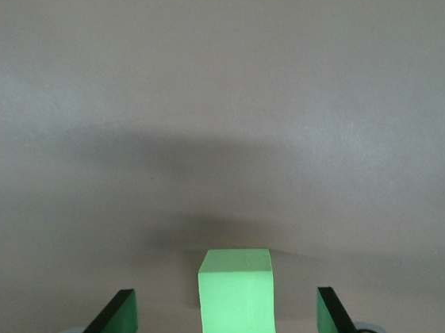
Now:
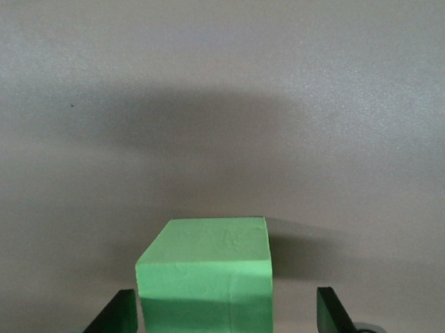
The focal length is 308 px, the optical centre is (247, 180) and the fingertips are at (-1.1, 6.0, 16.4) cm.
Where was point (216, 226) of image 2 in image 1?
[238, 253]
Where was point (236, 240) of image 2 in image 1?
[252, 261]
